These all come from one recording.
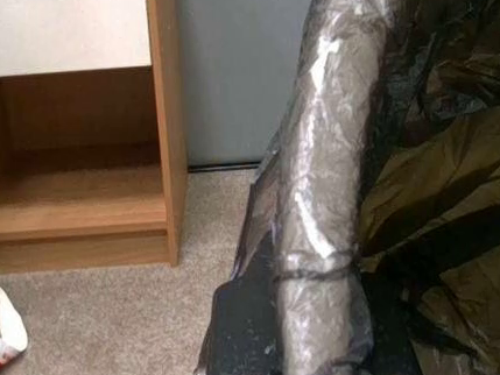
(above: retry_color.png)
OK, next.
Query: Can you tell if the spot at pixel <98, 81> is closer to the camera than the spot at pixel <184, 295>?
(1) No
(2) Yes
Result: 1
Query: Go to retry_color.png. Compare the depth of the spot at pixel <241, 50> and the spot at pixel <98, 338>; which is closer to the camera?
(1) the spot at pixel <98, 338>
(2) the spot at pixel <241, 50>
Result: 1
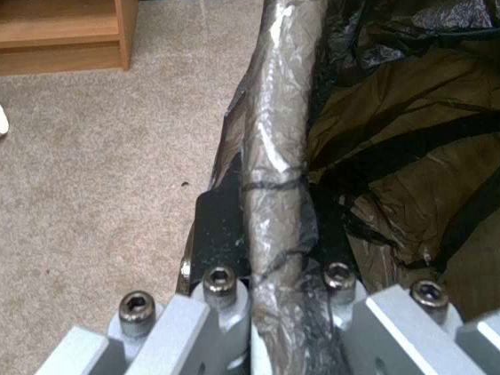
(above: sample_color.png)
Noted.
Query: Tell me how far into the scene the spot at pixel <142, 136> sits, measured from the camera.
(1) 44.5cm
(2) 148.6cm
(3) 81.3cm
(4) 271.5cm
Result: 3
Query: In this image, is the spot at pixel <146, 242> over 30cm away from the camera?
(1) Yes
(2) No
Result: 1
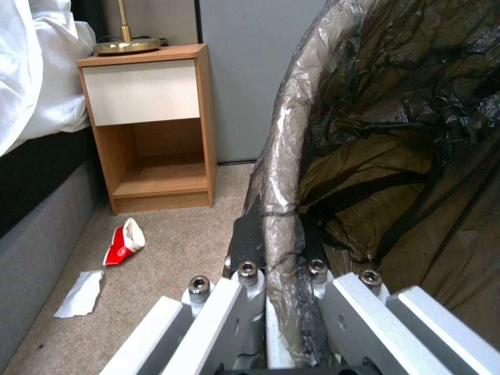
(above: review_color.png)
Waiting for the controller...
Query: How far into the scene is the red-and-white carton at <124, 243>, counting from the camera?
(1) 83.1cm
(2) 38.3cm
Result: 1
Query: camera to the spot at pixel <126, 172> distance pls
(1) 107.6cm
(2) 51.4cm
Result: 1
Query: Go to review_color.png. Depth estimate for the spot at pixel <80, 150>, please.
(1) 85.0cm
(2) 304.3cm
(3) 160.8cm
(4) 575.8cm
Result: 1
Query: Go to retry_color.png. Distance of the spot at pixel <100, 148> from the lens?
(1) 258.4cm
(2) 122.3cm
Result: 2
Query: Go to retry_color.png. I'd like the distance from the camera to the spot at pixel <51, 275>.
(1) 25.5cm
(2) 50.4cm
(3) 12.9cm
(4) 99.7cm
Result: 4
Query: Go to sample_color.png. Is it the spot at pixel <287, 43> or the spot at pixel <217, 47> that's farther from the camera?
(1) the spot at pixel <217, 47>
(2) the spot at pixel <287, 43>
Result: 1
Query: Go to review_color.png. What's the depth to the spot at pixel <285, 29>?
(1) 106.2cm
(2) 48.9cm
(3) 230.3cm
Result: 1
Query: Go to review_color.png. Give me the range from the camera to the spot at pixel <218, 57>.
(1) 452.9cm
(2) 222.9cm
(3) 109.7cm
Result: 3
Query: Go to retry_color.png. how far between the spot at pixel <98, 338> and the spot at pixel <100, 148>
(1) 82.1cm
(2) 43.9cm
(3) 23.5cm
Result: 2
